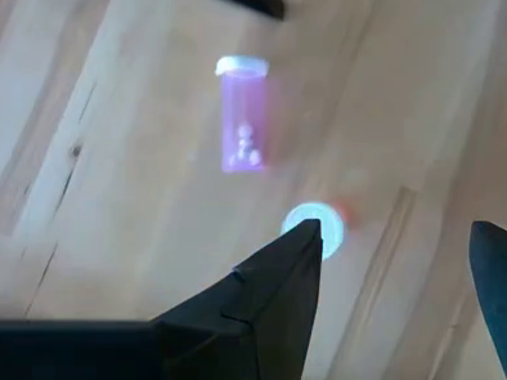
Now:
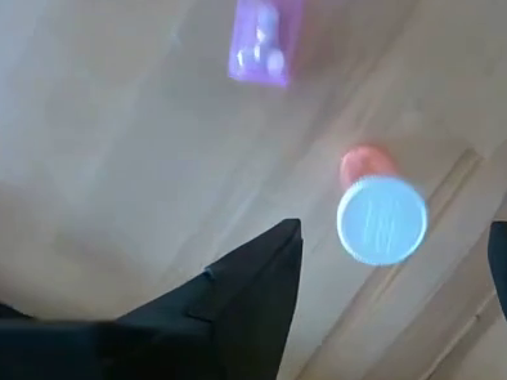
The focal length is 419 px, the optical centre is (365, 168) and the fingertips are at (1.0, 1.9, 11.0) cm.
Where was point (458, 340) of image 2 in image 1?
[445, 350]
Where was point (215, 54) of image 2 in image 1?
[216, 161]
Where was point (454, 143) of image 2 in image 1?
[390, 184]
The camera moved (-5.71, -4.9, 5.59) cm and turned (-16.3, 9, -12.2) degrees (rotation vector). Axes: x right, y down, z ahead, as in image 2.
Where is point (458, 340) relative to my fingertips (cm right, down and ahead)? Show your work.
Same point in image 1: (445, 350)
Lens distortion: small
Corrected for the turn = (445, 350) rotated by (16.3, -9, 12.2) degrees = (350, 225)
Parallax in y = 225 − 340 = -115 px
Pixels from centre = 225 − 168 = 57 px
Depth = (focal length × move down − pixels from centre × move ahead) ÷ parallax = (419 × (-4.9) − 57 × 5.59) ÷ (-115) = (-2053.1 − 318.63) ÷ (-115) = -2371.73 ÷ (-115) = 20.6 cm
Right of the camera = (x − centre x) × depth ÷ focal length = (458 − 365) × 20.6 ÷ 419 = 4.6 cm
Down from the camera = (y − centre y) × depth ÷ focal length = (340 − 168) × 20.6 ÷ 419 = 8.5 cm
From the fingertips = (right, down, depth) − fingertips = (4.6, 8.5, 20.6) − (1.0, 1.9, 11.0) = (3.6, 6.6, 9.6) cm
Would the fingertips close on that exact spot? no
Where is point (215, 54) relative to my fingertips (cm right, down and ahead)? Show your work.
Same point in image 1: (216, 161)
Lens distortion: small
Corrected for the turn = (216, 161) rotated by (16.3, -9, 12.2) degrees = (144, -11)
Parallax in x = 144 − 215 = -71 px
Pixels from centre = 144 − 365 = -221 px
Depth = (focal length × move right − pixels from centre × move ahead) ÷ parallax = (419 × (-5.71) − (-221) × 5.59) ÷ (-71) = (-2392.49 − (-1235.39)) ÷ (-71) = -1157.1 ÷ (-71) = 16.3 cm
Right of the camera = (x − centre x) × depth ÷ focal length = (215 − 365) × 16.3 ÷ 419 = -5.8 cm
Down from the camera = (y − centre y) × depth ÷ focal length = (54 − 168) × 16.3 ÷ 419 = -4.4 cm
From the fingertips = (right, down, depth) − fingertips = (-5.8, -4.4, 16.3) − (1.0, 1.9, 11.0) = (-6.8, -6.3, 5.3) cm
Would the fingertips close on that exact spot? no
